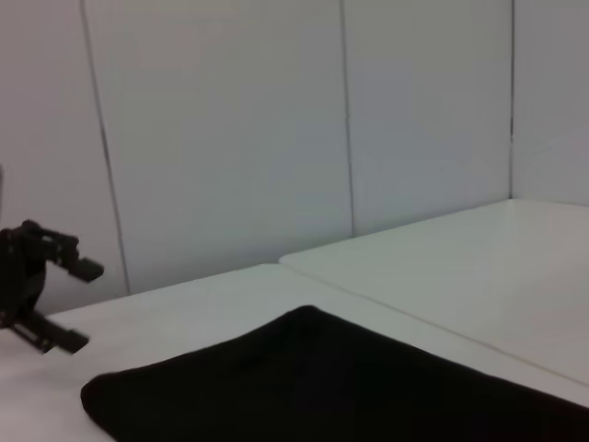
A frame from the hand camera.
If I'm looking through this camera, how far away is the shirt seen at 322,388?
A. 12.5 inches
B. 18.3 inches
B
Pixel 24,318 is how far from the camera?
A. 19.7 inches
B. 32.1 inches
A
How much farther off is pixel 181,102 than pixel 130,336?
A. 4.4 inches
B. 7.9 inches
B
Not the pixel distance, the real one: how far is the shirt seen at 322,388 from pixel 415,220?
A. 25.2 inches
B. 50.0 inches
A
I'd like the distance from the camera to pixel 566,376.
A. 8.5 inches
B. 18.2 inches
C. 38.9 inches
B
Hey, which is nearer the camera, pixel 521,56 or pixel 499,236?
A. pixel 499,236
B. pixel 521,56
A
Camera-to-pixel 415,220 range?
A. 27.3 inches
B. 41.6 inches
B
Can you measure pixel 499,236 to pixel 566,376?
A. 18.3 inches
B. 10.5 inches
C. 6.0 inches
A
